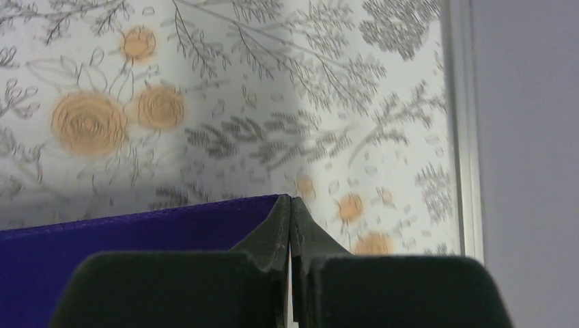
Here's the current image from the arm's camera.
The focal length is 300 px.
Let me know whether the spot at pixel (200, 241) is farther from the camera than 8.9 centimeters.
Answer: Yes
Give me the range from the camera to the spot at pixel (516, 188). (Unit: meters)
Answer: The depth is 0.251 meters.
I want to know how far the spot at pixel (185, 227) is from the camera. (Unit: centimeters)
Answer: Roughly 17.0 centimeters.
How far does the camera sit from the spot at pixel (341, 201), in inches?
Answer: Depth: 8.3 inches.
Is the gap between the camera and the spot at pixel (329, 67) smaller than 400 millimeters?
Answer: Yes
